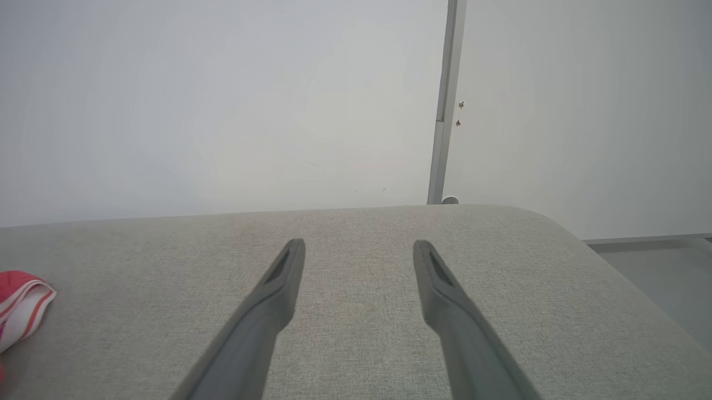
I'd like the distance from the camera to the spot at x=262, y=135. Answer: It's about 53.0 cm away.
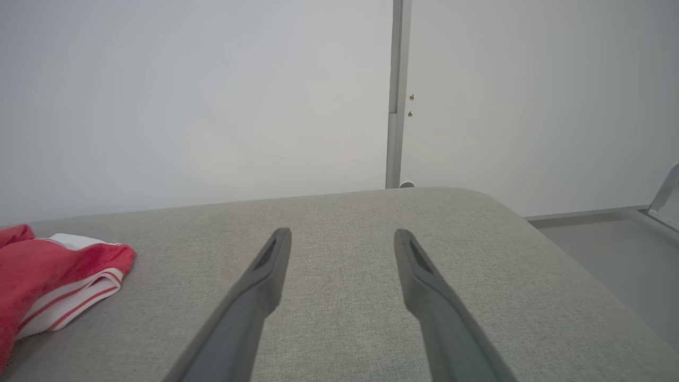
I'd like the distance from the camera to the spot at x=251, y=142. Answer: It's about 55.6 cm away.
